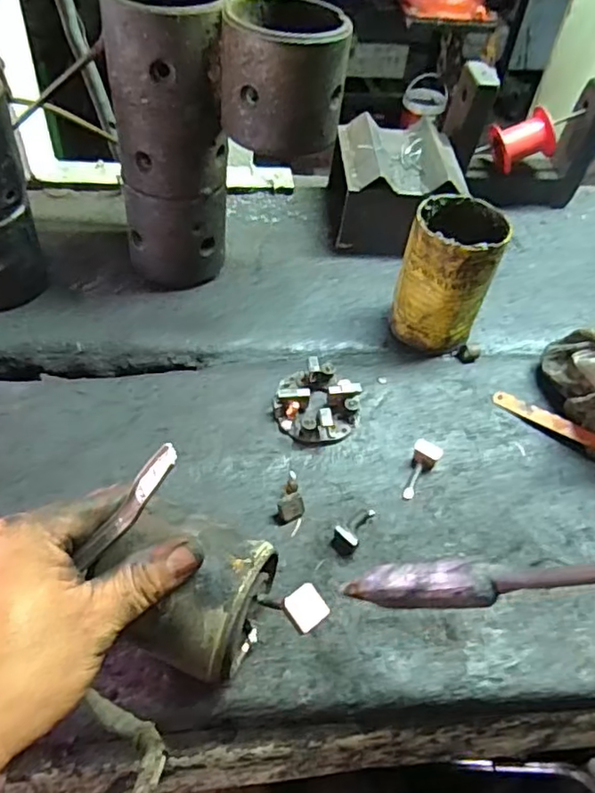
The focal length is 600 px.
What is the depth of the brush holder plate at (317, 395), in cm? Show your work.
Endpoints: (272, 401), (360, 401)
Real span ≈ 7.1 cm
Apparent span = 360 − 272 = 88 px
Depth = focal length × real span / apparent span = 600 × 7.1 / 88 = 48.4 cm
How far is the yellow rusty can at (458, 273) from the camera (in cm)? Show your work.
Endpoints: (475, 198), (411, 348)
Real span ≈ 14.2 cm
Apparent span = √((475 − 411)² + (348 − 198)²) = 163 px
Depth = focal length × real span / apparent span = 600 × 14.2 / 163 = 52.3 cm
